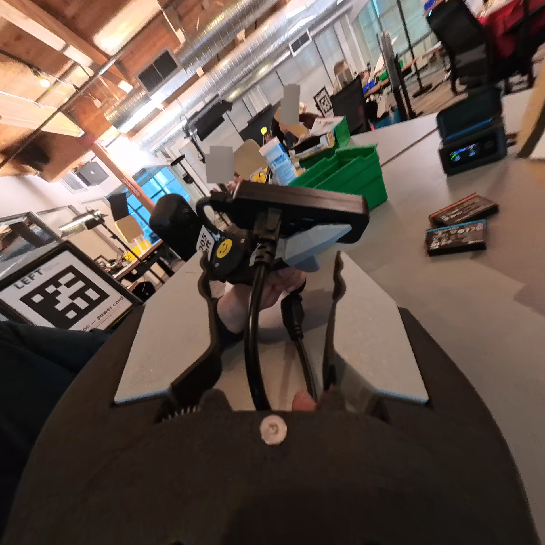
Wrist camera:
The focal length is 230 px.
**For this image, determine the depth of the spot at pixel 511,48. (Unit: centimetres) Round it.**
Maybe 157 centimetres.

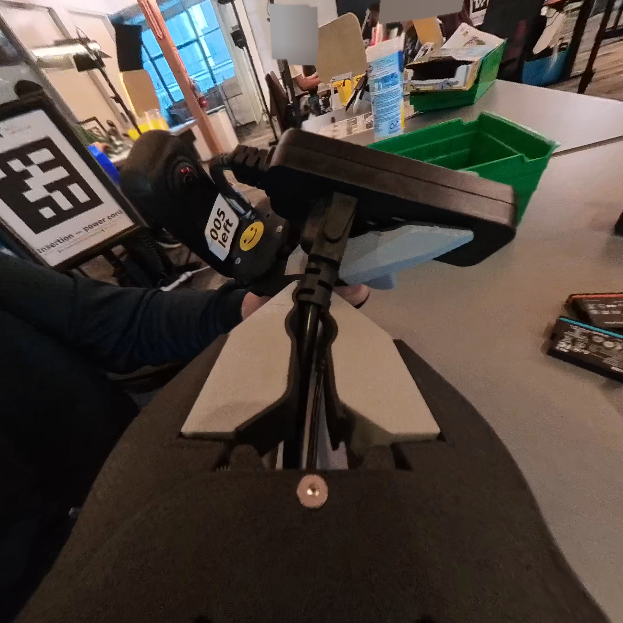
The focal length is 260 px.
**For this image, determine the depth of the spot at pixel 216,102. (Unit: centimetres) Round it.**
Maybe 476 centimetres.

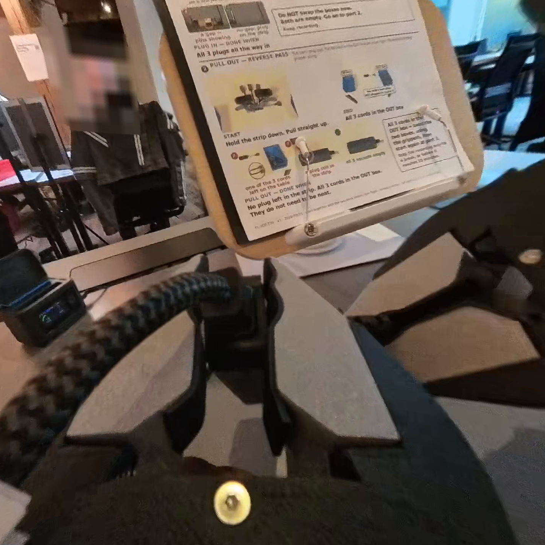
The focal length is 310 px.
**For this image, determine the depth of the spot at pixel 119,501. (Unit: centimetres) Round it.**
Maybe 5 centimetres.

